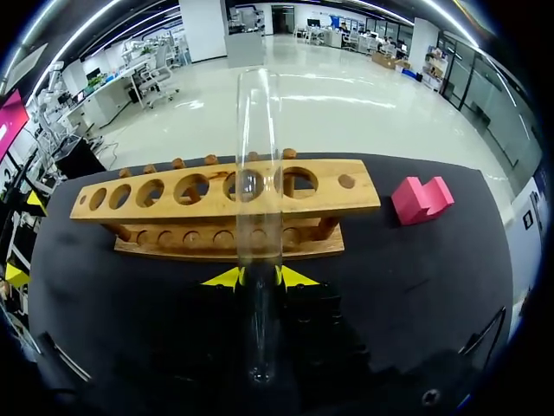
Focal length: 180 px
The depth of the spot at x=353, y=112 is 174.4 centimetres.
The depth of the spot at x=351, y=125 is 159.8 centimetres.
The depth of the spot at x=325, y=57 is 307.7 centimetres.
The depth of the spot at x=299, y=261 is 15.3 centimetres.
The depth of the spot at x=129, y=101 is 244.0 centimetres.
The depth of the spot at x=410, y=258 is 14.2 centimetres.
